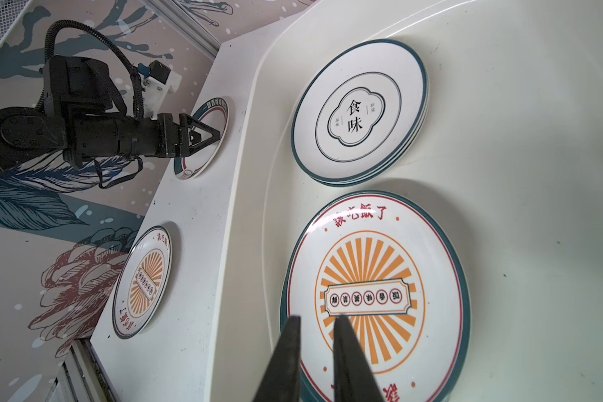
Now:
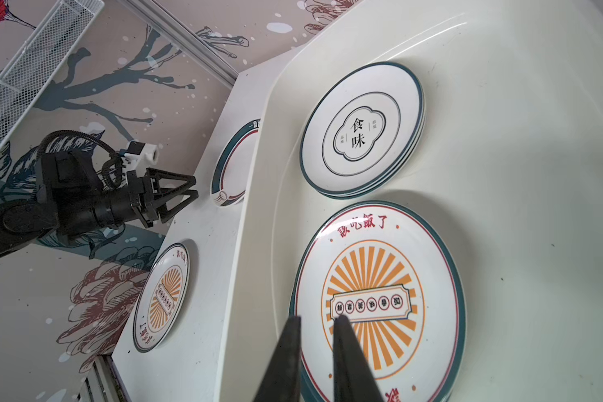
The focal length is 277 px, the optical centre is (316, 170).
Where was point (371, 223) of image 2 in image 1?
[368, 213]
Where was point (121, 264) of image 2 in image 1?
[96, 246]
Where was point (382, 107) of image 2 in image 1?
[381, 88]
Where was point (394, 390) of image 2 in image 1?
[392, 385]
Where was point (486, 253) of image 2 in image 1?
[489, 248]
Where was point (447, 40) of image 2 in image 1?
[452, 18]
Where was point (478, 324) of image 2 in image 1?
[479, 320]
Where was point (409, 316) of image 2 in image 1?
[408, 311]
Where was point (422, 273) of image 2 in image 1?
[422, 267]
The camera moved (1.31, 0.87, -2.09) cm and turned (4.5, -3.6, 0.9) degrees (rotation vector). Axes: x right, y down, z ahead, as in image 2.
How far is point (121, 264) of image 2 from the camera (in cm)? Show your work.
Same point in image 1: (96, 246)
Lens distortion: small
With the camera's turn undone = (96, 246) rotated by (-4.5, 3.6, -0.9) degrees = (119, 269)
Disparity in y = 269 - 264 = 5 px, too small to triangulate
Depth by eye ~ 65.7 cm
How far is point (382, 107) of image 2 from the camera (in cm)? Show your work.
Same point in image 1: (381, 88)
Lens distortion: small
With the camera's turn undone = (381, 88) rotated by (-4.5, 3.6, -0.9) degrees = (397, 109)
Disparity in x = 397 - 382 = 15 px
Pixels from centre = 397 - 316 = 81 px
Depth = (focal length * move right - pixels from centre * move ahead) / disparity = (277 * 1.31 - 81 * (-2.09)) / 15 = (362.87 - (-169.29)) / 15 = 532.16 / 15 = 35.5 cm
